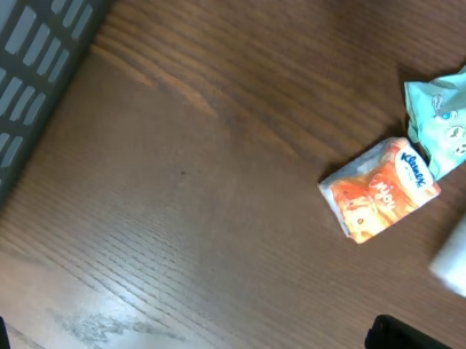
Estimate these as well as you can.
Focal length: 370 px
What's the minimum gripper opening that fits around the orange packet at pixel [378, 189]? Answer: 0.073m, roughly.
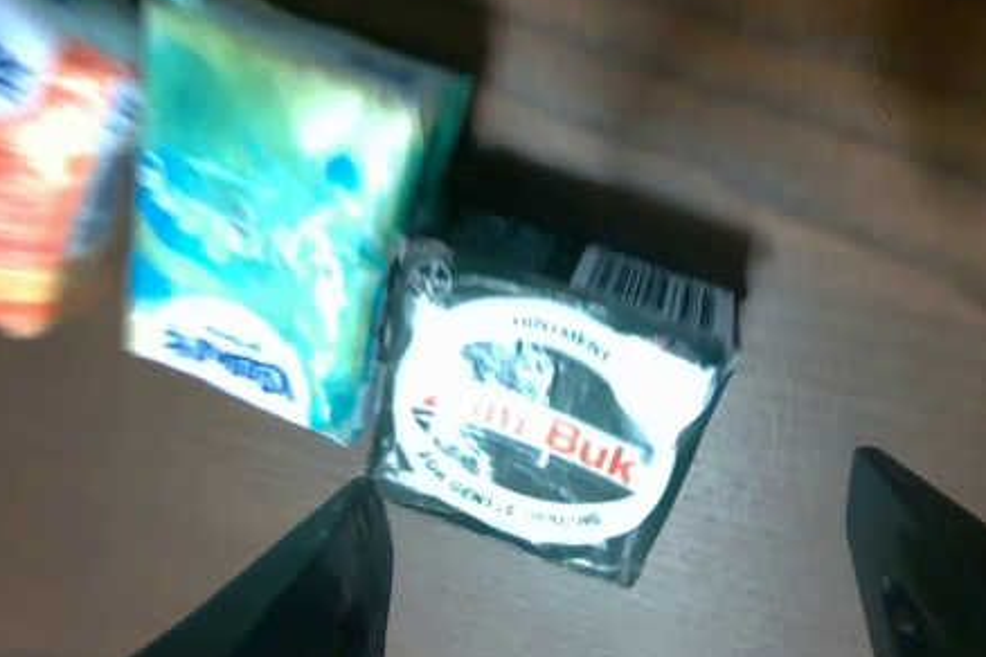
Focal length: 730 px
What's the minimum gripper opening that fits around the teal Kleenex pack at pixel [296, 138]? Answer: 0.047m, roughly.
